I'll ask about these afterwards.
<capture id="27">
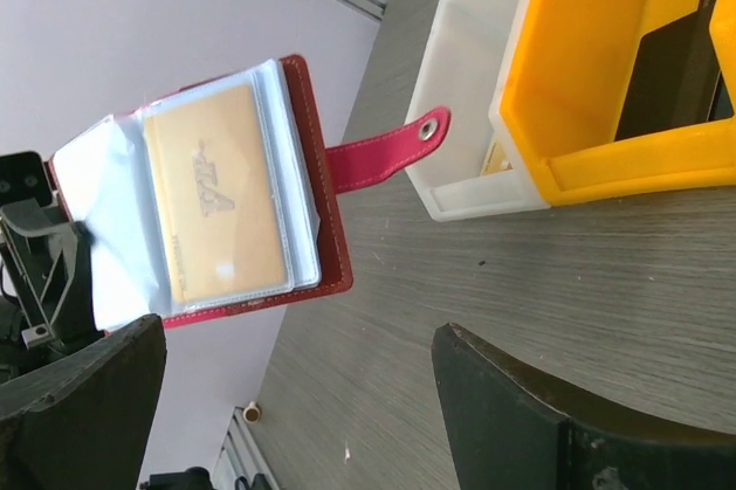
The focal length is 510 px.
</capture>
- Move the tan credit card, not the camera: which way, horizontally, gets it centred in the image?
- Right
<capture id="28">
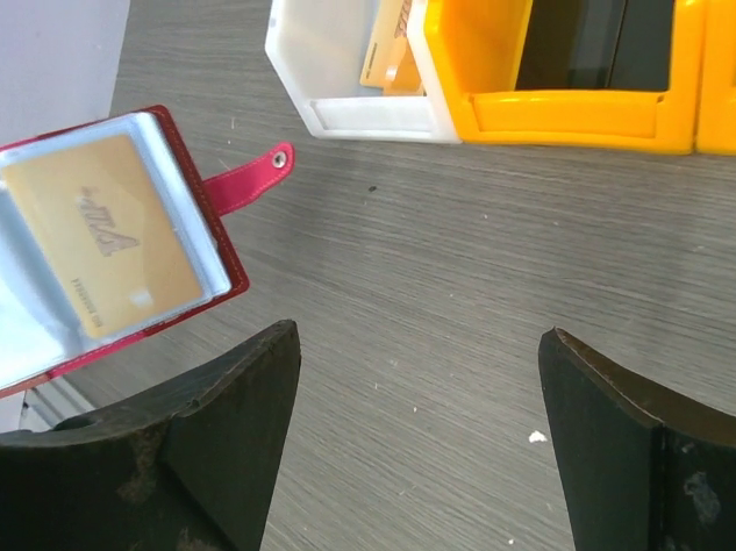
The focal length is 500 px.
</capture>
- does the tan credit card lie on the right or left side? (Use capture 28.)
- Left
